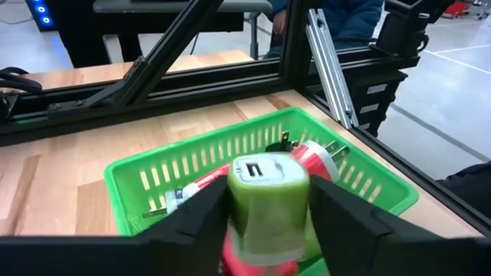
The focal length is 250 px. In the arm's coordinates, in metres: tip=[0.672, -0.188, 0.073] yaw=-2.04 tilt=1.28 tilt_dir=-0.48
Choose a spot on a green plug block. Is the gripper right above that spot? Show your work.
Green plug block: at (268, 192)
Spot straight below the gripper: (270, 183)
Offset right in the image ≈ -0.003 m
Offset up in the image ≈ -0.020 m
Image right, in the arm's axes = (cos(yaw), sin(yaw)) = (cos(-2.04), sin(-2.04)) = (-0.452, -0.892)
Image up, in the arm's axes = (-sin(yaw), cos(yaw)) = (0.892, -0.452)
Move = offset right × image right + offset up × image up = -0.003 × (-0.452, -0.892) + (-0.020) × (0.892, -0.452) = (-0.016, 0.012) m
New position = tip + move = (0.672, -0.188) + (-0.016, 0.012) = (0.656, -0.176) m
Distance to move = √((-0.016)² + 0.012²) = 0.02000 m
Lined up (within 0.02 m)? 0.02000 ≥ 0.02, so no
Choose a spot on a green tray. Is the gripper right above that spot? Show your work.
Green tray: at (139, 172)
Spot straight below the gripper: (270, 183)
Offset right in the image ≈ -0.075 m
Offset up in the image ≈ 0.033 m
Image right, in the arm's axes = (cos(yaw), sin(yaw)) = (cos(-2.04), sin(-2.04)) = (-0.452, -0.892)
Image up, in the arm's axes = (-sin(yaw), cos(yaw)) = (0.892, -0.452)
Move = offset right × image right + offset up × image up = -0.075 × (-0.452, -0.892) + 0.033 × (0.892, -0.452) = (0.063, 0.052) m
New position = tip + move = (0.672, -0.188) + (0.063, 0.052) = (0.735, -0.136) m
Distance to move = √(0.063² + 0.052²) = 0.082 m
Lined up (within 0.02 m)? 0.082 ≥ 0.02, so no
